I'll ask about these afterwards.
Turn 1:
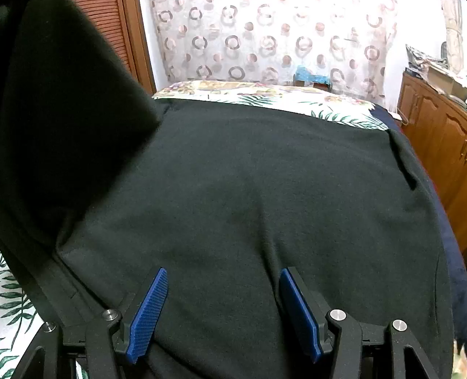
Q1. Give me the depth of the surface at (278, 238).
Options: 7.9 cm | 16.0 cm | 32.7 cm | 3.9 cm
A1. 16.0 cm

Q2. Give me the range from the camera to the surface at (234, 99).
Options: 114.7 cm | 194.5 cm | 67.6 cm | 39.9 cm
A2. 114.7 cm

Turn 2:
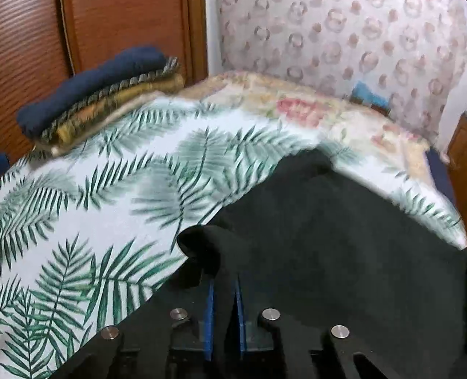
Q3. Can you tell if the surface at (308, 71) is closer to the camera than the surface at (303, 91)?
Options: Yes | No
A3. No

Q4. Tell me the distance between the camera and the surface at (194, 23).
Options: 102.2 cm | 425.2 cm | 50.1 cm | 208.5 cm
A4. 102.2 cm

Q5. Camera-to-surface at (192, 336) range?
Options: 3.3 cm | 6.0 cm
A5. 6.0 cm

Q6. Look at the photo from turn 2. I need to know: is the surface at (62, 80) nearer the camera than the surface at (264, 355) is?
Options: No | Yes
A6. No

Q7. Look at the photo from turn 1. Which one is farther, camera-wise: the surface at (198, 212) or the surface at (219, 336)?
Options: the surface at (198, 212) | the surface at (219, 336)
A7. the surface at (198, 212)

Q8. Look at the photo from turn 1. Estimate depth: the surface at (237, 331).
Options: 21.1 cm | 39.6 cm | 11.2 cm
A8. 11.2 cm

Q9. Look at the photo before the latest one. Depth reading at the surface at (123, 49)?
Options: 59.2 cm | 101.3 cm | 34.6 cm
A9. 101.3 cm

